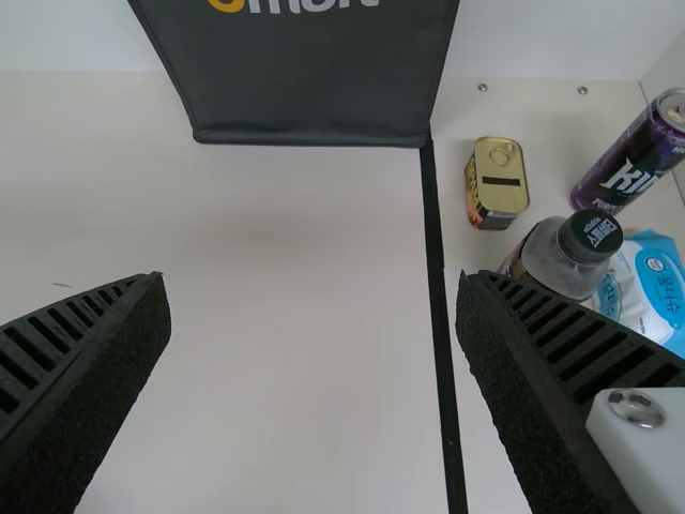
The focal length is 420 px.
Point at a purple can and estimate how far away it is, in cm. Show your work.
Position in the image: (632, 161)
Edge pixels: (619, 138), (658, 178)
Apparent size = √((658 - 619)² + (178 - 138)²) = 56 px
Real size ≈ 5.4 cm
Depth = focal length × real size / apparent size = 420 × 5.4 / 56 = 40.5 cm
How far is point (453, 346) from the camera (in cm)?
43.8
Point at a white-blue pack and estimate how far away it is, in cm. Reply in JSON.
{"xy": [651, 289], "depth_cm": 41.3}
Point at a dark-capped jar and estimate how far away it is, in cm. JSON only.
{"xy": [567, 258], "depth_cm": 31.9}
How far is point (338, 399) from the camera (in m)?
0.41
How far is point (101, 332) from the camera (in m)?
0.08
